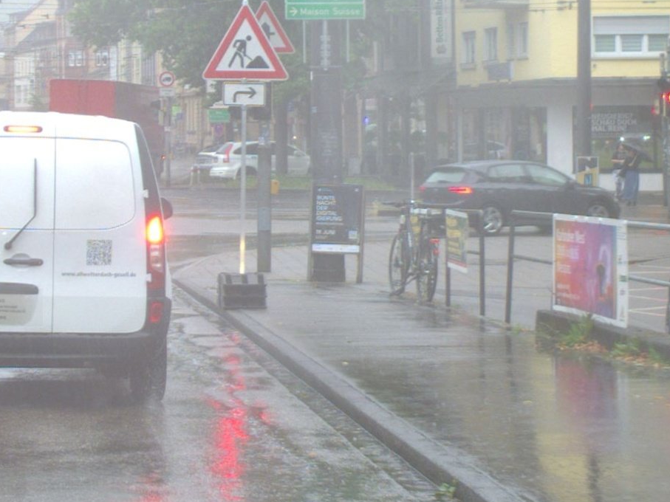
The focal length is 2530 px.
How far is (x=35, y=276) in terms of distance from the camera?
14.8 meters

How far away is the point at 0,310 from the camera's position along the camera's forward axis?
48.2 feet

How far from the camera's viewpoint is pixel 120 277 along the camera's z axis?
14.8 meters

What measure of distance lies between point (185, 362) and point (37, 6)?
58.8 feet

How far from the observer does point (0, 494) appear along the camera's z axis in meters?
14.7

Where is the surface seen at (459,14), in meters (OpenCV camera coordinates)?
(1.59, -3.00, 32.37)

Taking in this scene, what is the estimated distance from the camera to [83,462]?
1477cm

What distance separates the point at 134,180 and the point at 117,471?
1694mm

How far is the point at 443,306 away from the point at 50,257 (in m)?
17.9

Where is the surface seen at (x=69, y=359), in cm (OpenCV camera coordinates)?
(-154, 62, 1464)

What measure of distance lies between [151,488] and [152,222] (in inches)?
61.2

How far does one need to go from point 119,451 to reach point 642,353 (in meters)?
4.82

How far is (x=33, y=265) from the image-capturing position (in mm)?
14729

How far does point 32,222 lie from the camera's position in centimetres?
1475

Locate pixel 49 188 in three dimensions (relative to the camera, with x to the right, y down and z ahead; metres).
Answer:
(-1.67, -0.36, 14.77)

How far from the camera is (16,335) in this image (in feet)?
48.3

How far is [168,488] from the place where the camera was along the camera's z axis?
15.0 m

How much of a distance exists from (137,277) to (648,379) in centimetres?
474
